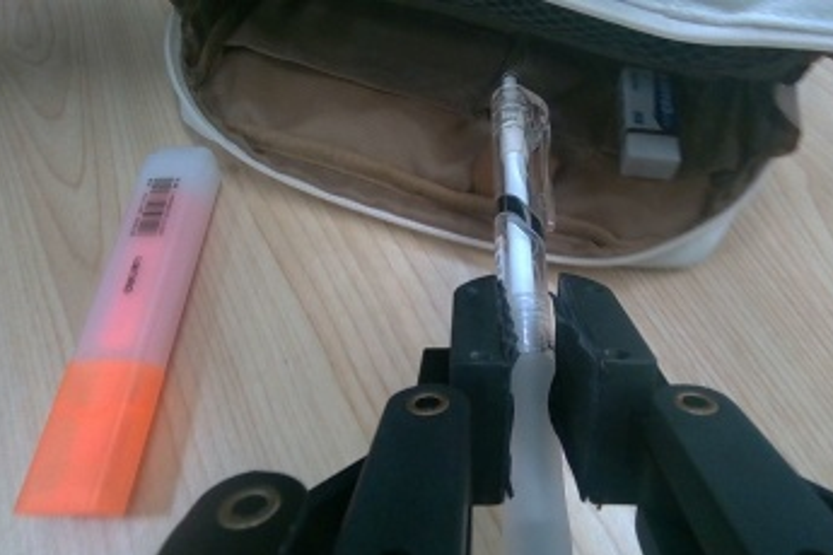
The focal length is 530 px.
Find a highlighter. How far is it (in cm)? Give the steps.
Pixel: (121, 326)
Edge pixels: (70, 514), (192, 148)
Span in pixels = √((192 - 70)² + (514 - 148)²) = 386 px
Actual span ≈ 11.5 cm
Distance from the camera = focal length × actual span / span in pixels = 530 × 11.5 / 386 = 15.8 cm
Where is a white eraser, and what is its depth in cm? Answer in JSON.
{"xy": [650, 136], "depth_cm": 16.7}
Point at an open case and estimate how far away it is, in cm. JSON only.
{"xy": [455, 133], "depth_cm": 18.1}
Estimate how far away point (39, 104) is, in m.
0.21
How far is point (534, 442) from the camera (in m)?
0.09
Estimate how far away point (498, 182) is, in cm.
11.5
